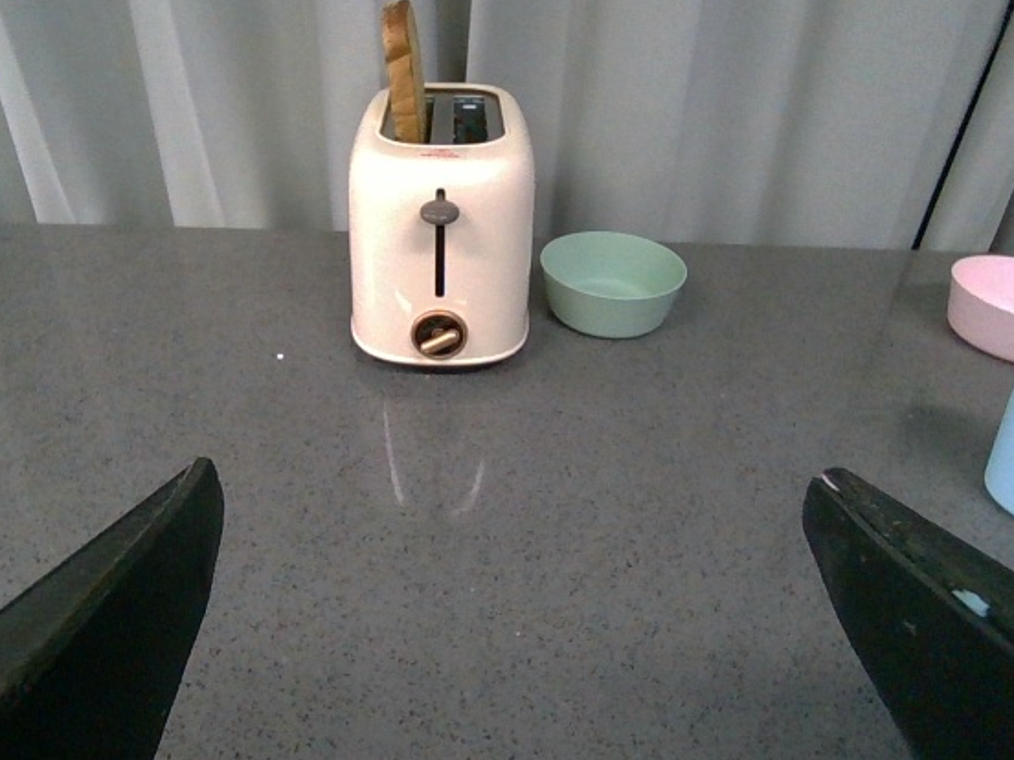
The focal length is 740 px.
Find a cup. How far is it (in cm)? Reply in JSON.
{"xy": [1007, 470], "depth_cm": 42.7}
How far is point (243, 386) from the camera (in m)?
0.531
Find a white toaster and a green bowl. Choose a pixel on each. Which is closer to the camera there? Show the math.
White toaster: at (439, 210), depth ≈ 44.3 cm
Green bowl: at (599, 305), depth ≈ 56.8 cm
Depths: 44.3 < 56.8
Closer: white toaster
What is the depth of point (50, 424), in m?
0.492
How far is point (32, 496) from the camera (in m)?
0.434
